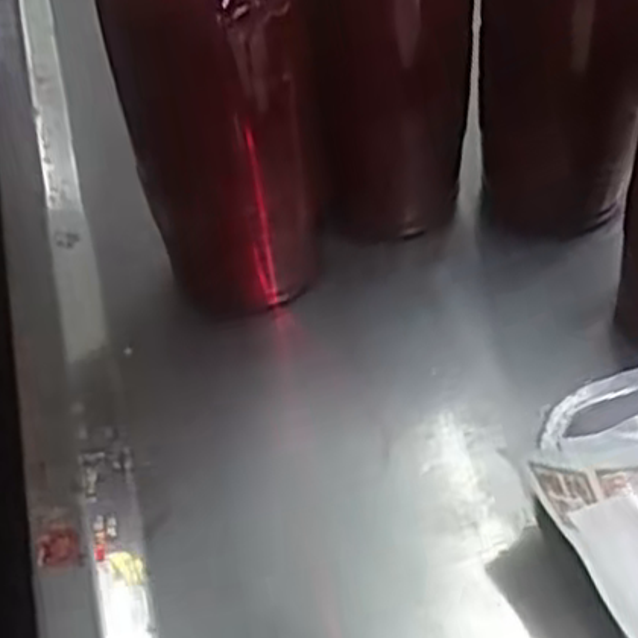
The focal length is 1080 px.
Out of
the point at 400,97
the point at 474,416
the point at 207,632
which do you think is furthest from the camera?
the point at 400,97

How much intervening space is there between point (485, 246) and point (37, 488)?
25.8cm

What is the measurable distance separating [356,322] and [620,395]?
0.142 meters

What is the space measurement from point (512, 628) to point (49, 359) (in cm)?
23.8

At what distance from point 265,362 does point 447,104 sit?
15.8 centimetres

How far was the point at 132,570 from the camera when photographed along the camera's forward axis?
43.3 cm

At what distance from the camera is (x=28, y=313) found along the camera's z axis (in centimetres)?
52.0

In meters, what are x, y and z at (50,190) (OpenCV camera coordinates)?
(-0.149, -0.071, 0.622)

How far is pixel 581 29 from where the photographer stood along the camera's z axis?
51.8 centimetres

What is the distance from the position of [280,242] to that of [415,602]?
18.7 centimetres

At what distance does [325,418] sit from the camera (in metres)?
0.500

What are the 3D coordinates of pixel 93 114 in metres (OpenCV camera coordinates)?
(-0.217, -0.196, 1.083)

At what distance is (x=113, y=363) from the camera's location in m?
0.515

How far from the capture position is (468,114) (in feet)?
1.788

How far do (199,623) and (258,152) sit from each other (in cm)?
20.8

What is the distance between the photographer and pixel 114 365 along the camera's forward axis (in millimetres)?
514

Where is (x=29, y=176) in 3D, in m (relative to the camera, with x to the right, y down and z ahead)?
(-0.163, -0.080, 0.636)

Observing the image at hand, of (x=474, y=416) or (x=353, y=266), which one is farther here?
(x=353, y=266)

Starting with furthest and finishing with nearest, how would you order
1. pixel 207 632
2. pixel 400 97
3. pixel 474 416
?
pixel 400 97
pixel 474 416
pixel 207 632

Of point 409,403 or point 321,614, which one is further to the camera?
point 409,403

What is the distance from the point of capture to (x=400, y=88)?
532 mm

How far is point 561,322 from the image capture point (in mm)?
530

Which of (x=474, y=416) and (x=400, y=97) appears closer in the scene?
(x=474, y=416)
